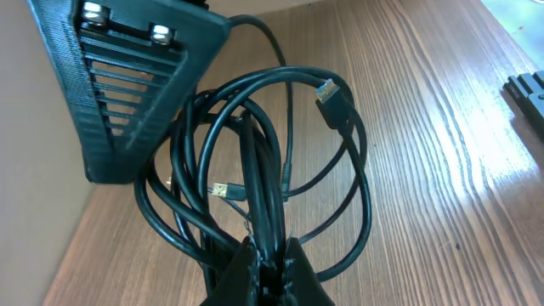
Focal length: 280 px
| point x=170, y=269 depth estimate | 0.394 m |
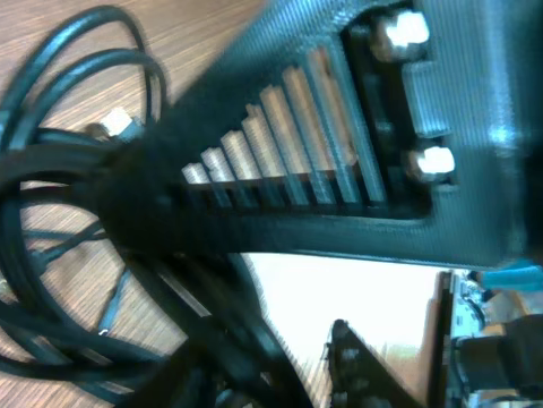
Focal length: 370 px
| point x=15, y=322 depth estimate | 0.104 m |
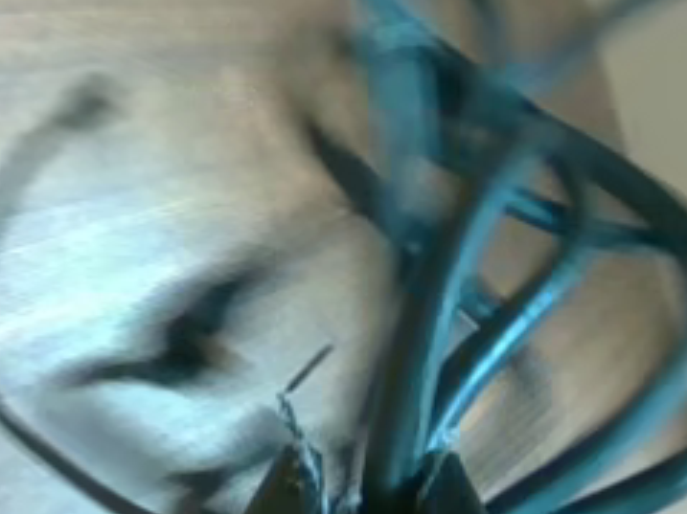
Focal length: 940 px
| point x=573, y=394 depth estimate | 0.733 m |
